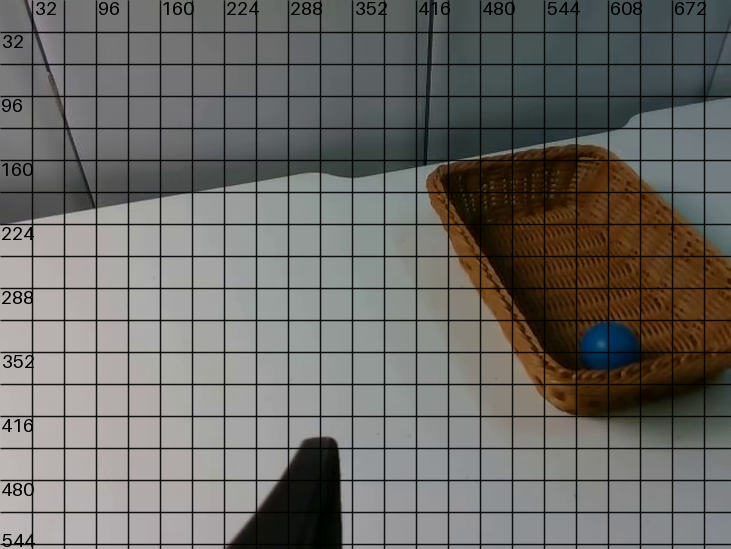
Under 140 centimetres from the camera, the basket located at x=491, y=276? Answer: Yes.
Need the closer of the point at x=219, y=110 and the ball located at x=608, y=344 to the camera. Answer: The ball located at x=608, y=344.
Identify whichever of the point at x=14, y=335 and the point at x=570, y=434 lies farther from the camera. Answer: The point at x=14, y=335.
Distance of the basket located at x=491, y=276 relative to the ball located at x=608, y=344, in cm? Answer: 9.9 centimetres.
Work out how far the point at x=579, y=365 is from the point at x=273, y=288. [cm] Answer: 27.4 centimetres.
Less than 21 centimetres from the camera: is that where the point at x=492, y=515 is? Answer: No.
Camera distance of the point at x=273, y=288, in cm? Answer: 64.0 centimetres.
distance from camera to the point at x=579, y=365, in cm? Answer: 54.6 centimetres.
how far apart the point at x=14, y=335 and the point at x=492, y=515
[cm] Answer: 41.8 centimetres.
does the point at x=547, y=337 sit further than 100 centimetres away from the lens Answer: No.
